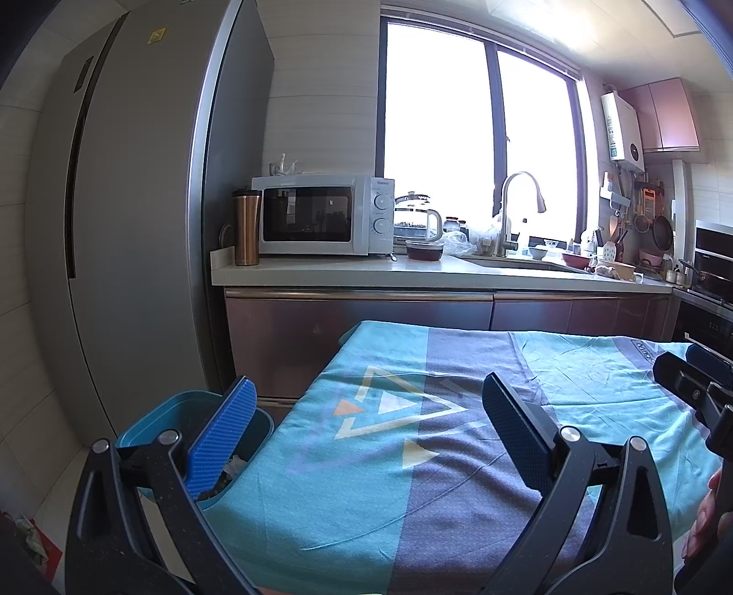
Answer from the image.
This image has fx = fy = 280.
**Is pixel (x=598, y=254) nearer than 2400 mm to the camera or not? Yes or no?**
yes

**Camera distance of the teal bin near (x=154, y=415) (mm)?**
~292 mm

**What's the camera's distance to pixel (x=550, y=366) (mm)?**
~380 mm

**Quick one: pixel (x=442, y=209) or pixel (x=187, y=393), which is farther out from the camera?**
pixel (x=442, y=209)

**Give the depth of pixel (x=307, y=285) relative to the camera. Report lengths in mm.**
~671 mm

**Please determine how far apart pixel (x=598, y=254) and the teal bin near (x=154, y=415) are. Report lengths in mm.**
~2076 mm

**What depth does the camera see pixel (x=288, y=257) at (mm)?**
~833 mm

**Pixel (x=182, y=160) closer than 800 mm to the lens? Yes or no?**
yes

